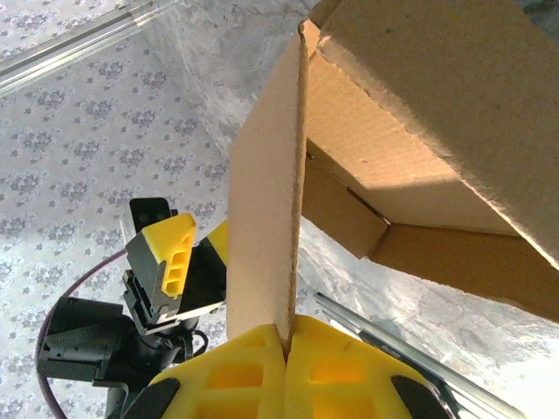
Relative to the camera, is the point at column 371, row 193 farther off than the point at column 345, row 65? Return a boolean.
true
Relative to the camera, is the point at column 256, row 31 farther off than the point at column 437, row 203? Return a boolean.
true
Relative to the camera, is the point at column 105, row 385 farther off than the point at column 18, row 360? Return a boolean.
false
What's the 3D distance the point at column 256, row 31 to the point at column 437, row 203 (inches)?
8.3 inches
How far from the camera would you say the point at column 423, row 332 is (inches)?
14.8 inches
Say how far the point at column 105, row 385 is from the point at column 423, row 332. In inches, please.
13.0 inches
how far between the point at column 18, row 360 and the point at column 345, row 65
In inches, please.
33.2 inches
